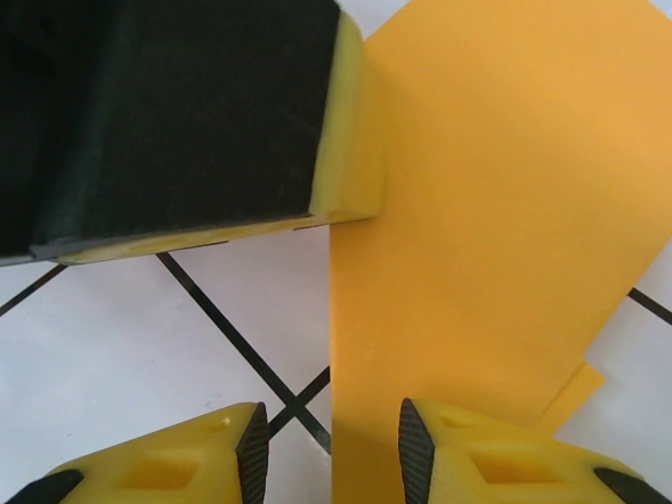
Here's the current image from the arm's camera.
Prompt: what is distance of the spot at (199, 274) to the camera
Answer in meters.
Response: about 0.160 meters

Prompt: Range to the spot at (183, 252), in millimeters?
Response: about 165 millimeters

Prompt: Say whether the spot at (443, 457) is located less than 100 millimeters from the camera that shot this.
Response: yes

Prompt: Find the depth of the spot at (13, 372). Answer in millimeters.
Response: about 147 millimeters

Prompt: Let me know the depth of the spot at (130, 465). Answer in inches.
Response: about 2.6 inches

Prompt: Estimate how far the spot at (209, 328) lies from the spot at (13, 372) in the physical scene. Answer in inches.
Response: about 2.7 inches

